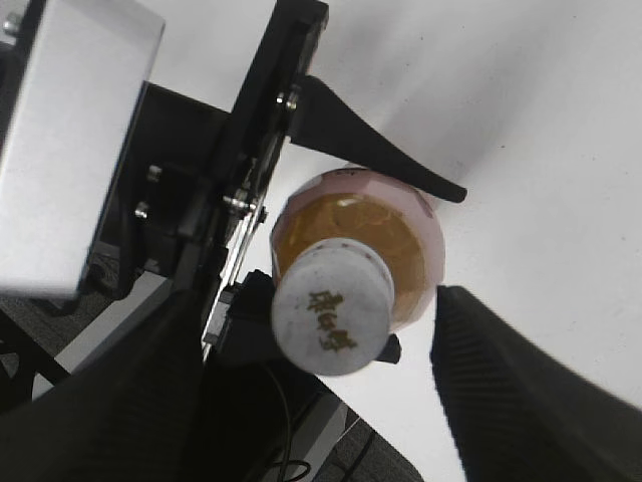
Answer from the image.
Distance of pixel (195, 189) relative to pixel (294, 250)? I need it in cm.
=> 3.9 centimeters.
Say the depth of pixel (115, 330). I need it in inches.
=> 28.6 inches.
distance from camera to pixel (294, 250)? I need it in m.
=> 0.170 meters.
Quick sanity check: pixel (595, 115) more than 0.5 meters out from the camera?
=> No.
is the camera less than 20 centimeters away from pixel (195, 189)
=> Yes.
